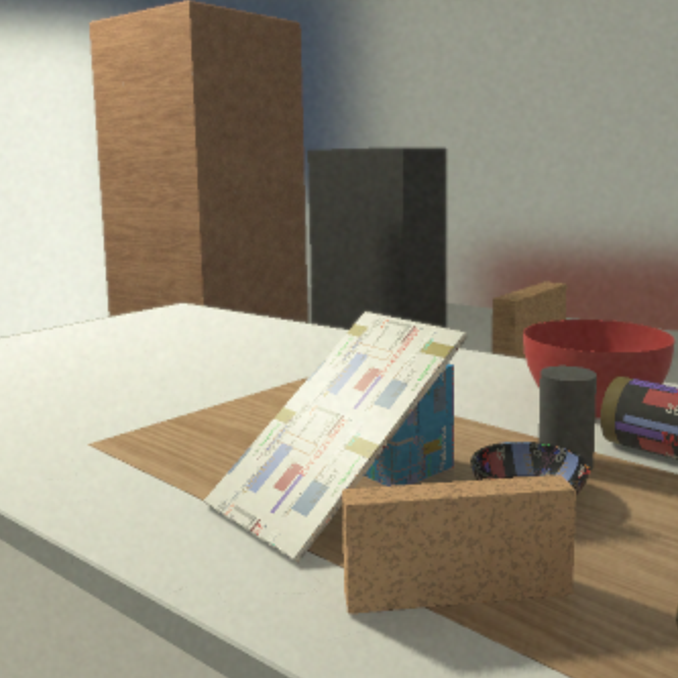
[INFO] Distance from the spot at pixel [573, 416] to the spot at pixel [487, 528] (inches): 9.0
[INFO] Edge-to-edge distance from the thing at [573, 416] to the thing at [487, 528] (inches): 7.0
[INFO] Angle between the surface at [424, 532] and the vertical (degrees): 0
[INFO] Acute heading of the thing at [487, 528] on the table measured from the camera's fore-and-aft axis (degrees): 85
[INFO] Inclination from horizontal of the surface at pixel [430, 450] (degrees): 90
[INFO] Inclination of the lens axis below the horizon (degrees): 13
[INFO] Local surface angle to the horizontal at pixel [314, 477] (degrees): 36
